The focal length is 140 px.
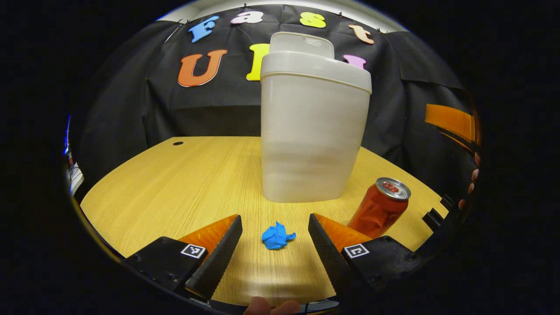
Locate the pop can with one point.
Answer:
(379, 208)

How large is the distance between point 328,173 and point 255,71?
709 mm

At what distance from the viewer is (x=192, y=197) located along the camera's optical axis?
23.4cm

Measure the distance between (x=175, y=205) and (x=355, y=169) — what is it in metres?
0.506

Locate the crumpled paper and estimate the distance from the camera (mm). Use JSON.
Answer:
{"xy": [277, 236], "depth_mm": 165}

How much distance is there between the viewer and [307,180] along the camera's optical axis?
9.42 inches

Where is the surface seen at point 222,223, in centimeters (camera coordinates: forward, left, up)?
(12.1, 5.7, -7.3)

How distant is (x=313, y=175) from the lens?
0.236 m

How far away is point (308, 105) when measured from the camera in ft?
0.593

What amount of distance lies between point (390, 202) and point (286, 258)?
0.151 meters

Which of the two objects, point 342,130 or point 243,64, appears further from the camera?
point 243,64

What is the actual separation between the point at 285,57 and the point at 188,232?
1.087 feet

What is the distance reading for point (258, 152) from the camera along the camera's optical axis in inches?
20.69

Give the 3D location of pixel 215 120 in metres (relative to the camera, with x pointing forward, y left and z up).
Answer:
(0.689, 0.346, 0.250)

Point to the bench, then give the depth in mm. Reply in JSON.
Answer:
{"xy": [175, 183], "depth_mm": 266}

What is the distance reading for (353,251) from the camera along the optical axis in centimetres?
6.7

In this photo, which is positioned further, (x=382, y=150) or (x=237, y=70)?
(x=382, y=150)

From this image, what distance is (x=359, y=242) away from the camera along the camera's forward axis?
0.275 feet

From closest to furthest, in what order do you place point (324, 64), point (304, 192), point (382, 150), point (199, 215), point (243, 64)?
1. point (324, 64)
2. point (199, 215)
3. point (304, 192)
4. point (243, 64)
5. point (382, 150)

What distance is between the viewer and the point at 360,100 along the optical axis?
18.1 cm
